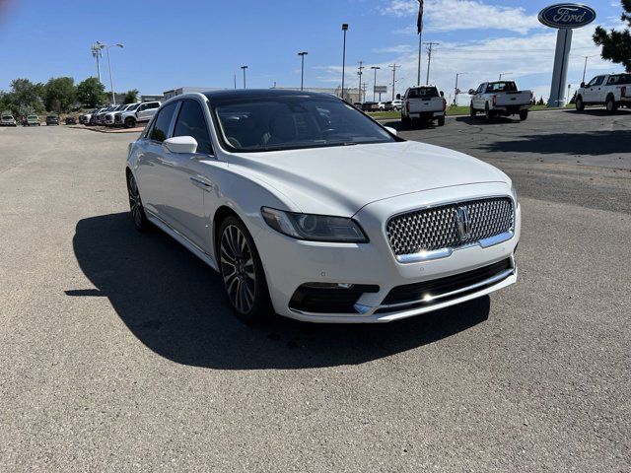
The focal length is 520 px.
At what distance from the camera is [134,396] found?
290 cm

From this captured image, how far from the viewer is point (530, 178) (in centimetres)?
995

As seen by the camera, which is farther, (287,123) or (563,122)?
(563,122)

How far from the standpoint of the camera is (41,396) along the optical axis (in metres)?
2.91

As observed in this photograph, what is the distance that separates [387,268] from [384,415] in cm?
82

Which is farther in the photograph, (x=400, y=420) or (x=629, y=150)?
(x=629, y=150)

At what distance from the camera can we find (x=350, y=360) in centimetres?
325

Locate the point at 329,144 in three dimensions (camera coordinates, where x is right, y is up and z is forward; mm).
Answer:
(123, 792, 4441)

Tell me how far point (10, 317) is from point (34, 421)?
1607 mm

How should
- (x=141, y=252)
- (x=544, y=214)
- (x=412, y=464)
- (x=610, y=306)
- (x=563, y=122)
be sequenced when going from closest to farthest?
(x=412, y=464) → (x=610, y=306) → (x=141, y=252) → (x=544, y=214) → (x=563, y=122)

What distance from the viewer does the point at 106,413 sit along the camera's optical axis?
9.02 feet

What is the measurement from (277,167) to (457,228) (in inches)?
51.4

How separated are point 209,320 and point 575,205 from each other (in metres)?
6.01

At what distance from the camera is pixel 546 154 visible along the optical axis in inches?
537

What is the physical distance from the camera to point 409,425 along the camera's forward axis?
2.61 metres

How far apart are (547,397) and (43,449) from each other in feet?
8.46

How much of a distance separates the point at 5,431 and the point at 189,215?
2.32 meters

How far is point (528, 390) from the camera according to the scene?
2879 mm

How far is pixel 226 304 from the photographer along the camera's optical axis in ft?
13.7

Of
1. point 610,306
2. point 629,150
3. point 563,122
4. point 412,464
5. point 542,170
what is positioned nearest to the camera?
point 412,464

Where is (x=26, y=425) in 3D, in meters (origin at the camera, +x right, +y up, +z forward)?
(-1.48, -0.97, 2.65)

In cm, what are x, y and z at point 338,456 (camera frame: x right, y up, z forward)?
(11, -102, 239)

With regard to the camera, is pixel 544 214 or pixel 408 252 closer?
pixel 408 252
